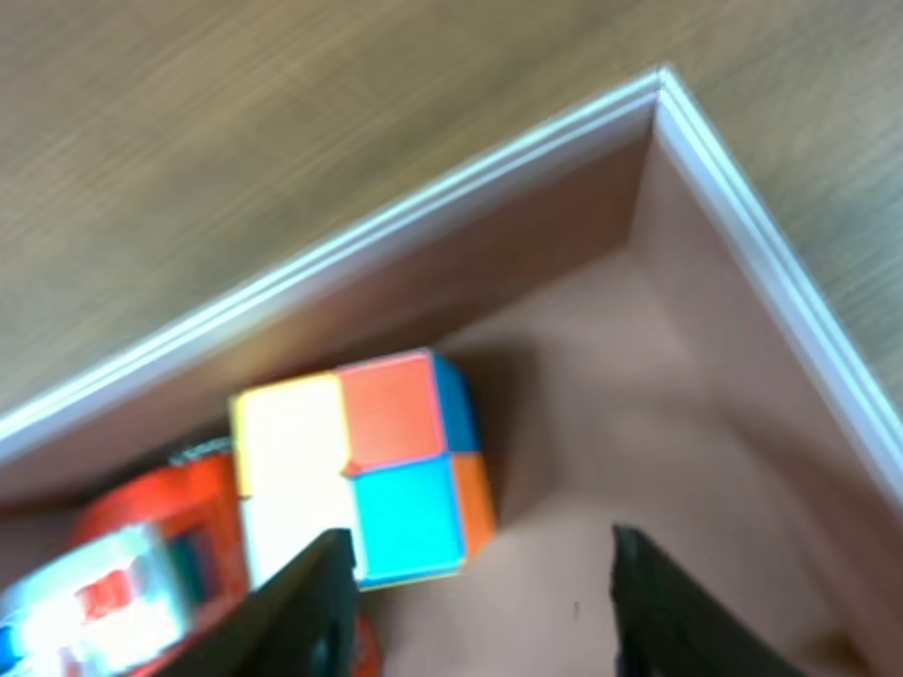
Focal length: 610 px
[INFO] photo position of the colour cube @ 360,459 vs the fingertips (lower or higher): higher
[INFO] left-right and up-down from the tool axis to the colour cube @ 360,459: 3.1 cm left and 2.1 cm down
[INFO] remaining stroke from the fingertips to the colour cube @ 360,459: 5.3 cm
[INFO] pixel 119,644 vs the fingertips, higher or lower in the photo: lower
